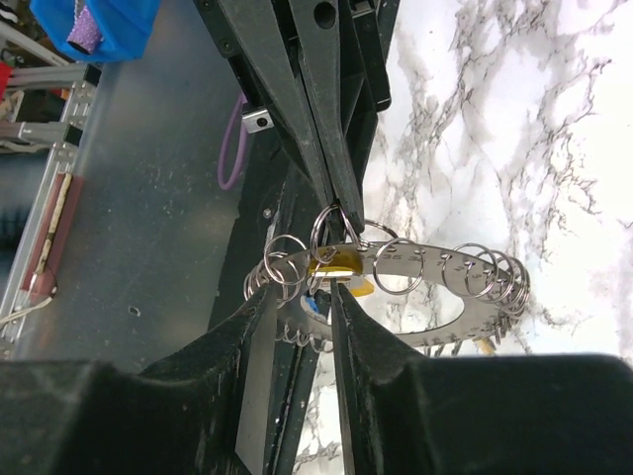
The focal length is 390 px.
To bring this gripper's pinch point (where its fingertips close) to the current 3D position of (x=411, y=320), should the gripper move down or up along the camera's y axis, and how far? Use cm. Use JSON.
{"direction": "down", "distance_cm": 6.0}

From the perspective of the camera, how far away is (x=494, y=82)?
0.398m

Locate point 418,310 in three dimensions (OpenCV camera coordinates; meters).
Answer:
(0.098, 0.069, 0.382)

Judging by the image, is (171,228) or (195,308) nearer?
(195,308)

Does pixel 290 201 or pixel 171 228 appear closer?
pixel 290 201

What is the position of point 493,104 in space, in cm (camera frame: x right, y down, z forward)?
(17.8, -13.8, 39.4)

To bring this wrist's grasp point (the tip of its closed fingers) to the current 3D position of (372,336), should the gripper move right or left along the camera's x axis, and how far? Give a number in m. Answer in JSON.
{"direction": "right", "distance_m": 0.019}

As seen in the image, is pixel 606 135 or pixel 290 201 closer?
pixel 606 135

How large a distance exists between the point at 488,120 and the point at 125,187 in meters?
0.524

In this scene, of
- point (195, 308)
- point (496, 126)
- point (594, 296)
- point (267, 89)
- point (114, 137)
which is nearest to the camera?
point (267, 89)

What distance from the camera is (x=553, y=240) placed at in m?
0.345

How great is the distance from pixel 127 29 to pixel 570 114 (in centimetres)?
63.8

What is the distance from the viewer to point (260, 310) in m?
0.114

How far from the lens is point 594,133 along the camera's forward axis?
34.9 cm

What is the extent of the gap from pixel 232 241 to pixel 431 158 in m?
0.258

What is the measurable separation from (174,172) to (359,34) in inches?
17.93

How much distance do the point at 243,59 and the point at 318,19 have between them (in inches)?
1.96

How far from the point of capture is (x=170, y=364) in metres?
0.076

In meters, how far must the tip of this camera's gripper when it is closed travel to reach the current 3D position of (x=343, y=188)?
0.042

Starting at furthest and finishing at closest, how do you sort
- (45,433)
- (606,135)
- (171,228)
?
(171,228)
(606,135)
(45,433)

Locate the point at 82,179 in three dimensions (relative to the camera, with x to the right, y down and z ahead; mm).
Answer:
(-404, -102, 657)

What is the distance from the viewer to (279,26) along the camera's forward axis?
0.482 feet

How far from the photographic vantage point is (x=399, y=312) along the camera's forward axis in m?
0.390

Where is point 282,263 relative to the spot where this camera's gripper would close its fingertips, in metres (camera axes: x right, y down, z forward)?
(-0.010, -0.009, 0.026)

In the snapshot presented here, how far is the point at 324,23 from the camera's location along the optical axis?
0.145m

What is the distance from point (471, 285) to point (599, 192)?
262 mm

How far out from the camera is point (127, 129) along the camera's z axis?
0.634 metres
